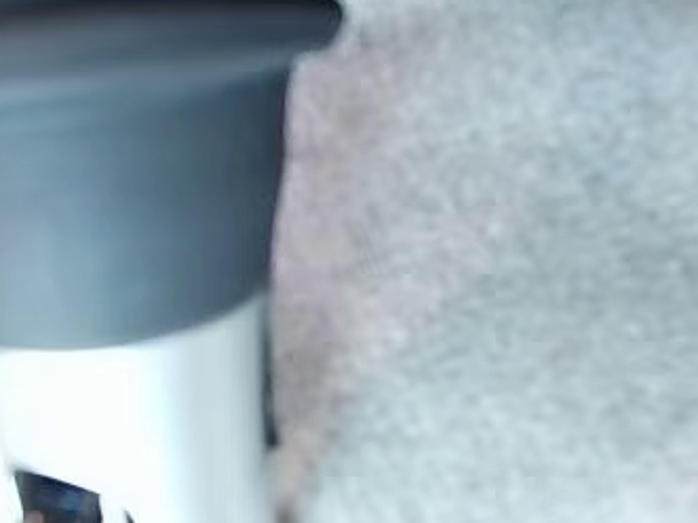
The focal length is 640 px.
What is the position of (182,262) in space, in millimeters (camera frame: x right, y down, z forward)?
(-15, 0, 58)

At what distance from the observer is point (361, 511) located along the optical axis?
3.43 inches

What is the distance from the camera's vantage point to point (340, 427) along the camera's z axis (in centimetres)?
9.1

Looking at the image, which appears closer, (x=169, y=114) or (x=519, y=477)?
(x=169, y=114)

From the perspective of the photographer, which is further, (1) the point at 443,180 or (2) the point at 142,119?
(1) the point at 443,180

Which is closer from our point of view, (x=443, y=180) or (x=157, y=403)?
(x=157, y=403)

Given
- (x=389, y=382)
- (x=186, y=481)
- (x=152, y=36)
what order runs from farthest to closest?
1. (x=389, y=382)
2. (x=186, y=481)
3. (x=152, y=36)

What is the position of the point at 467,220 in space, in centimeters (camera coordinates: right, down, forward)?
(1.8, -0.7, 9.9)

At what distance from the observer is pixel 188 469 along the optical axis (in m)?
0.068

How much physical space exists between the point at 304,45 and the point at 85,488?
0.049 meters

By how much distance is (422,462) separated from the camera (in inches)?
3.47

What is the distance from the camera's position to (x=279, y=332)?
0.099 meters

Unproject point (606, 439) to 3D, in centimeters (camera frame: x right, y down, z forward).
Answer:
(3.4, 2.3, 8.7)

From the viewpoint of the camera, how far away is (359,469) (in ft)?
0.291

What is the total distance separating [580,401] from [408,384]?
24 mm

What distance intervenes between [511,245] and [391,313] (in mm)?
21

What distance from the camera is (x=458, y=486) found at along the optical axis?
0.087 meters

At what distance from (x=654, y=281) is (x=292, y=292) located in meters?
0.054

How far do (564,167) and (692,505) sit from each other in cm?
4.9

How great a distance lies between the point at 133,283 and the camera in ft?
0.186

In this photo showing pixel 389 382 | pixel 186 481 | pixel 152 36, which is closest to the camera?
pixel 152 36

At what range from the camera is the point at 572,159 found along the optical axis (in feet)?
0.332
